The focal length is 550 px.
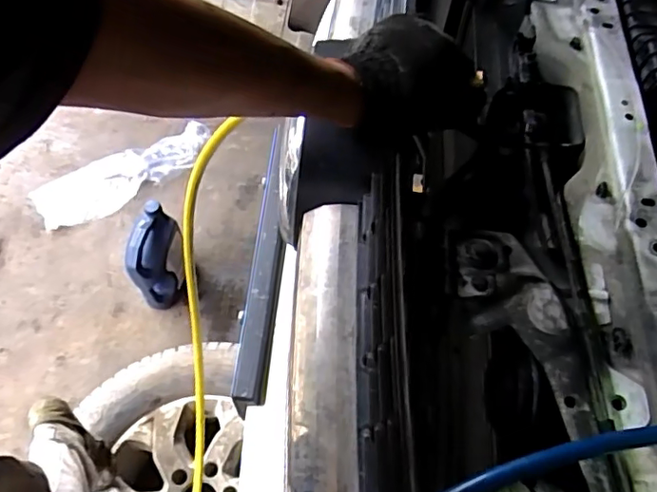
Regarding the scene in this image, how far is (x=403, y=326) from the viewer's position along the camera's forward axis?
0.366 metres

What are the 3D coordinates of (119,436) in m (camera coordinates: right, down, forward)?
(-0.436, 0.398, 1.165)

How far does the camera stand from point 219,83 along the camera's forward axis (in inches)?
11.96

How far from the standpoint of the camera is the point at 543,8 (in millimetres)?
515

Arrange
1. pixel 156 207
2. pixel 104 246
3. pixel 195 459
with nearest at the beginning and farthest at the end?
pixel 195 459
pixel 156 207
pixel 104 246

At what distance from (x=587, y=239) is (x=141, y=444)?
104.7 centimetres

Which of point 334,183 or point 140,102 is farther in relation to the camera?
point 334,183

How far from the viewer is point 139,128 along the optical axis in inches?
69.06

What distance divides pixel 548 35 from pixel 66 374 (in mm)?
1357

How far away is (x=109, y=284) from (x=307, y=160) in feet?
3.965

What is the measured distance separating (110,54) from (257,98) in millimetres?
97

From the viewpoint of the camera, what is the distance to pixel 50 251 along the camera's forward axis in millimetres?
1543

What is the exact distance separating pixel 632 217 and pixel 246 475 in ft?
3.193

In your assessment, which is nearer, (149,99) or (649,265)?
(149,99)

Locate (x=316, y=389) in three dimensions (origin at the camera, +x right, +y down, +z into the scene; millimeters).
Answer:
(-9, 105, 401)

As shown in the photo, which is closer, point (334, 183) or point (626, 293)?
point (626, 293)

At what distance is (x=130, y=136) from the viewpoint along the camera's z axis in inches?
69.31

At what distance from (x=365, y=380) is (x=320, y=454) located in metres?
0.059

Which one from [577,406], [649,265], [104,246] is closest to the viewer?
[577,406]

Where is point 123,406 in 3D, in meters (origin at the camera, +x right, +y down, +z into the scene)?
(-0.436, 0.342, 1.184)

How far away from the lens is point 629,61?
474 mm

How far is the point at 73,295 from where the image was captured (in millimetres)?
1482

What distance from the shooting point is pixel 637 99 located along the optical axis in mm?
447
